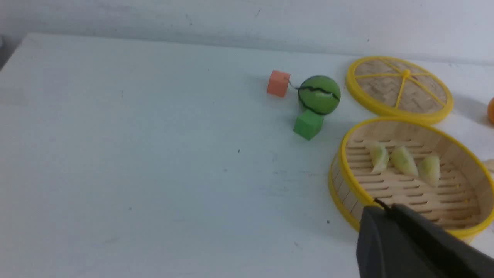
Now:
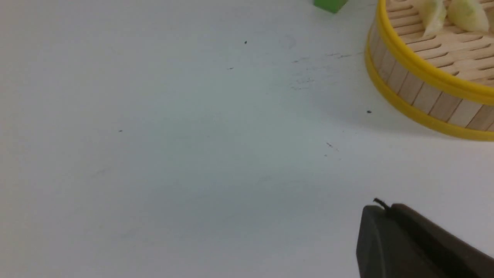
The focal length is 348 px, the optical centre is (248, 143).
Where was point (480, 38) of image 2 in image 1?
[412, 180]
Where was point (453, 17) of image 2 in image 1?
[394, 161]
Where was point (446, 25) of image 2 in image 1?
[388, 166]
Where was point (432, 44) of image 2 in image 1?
[378, 179]
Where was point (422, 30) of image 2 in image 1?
[371, 167]
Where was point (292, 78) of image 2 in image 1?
[272, 186]
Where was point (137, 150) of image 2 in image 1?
[141, 229]
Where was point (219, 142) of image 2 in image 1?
[209, 232]
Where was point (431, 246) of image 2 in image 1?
on the gripper
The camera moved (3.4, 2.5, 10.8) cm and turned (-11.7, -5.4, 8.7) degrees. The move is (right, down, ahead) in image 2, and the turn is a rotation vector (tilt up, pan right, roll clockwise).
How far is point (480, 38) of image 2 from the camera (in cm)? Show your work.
Match in image 1: (412, 180)
Lens distortion: small
Corrected for the turn = (412, 180) rotated by (11.7, 5.4, -8.7) degrees = (454, 80)
Disparity in y = 80 − 38 = 42 px
Pixels from centre = 80 − 143 = -63 px
Depth = (focal length × move down − pixels from centre × move ahead) / disparity = (348 × 2.5 − (-63) × 10.8) / 42 = (870 − (-680.4)) / 42 = 1550.4 / 42 = 36.9 cm
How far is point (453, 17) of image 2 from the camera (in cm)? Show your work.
Match in image 1: (394, 161)
Lens distortion: small
Corrected for the turn = (394, 161) rotated by (11.7, 5.4, -8.7) degrees = (433, 62)
Disparity in y = 62 − 17 = 45 px
Pixels from centre = 62 − 143 = -81 px
Depth = (focal length × move down − pixels from centre × move ahead) / disparity = (348 × 2.5 − (-81) × 10.8) / 45 = (870 − (-874.8)) / 45 = 1744.8 / 45 = 38.8 cm
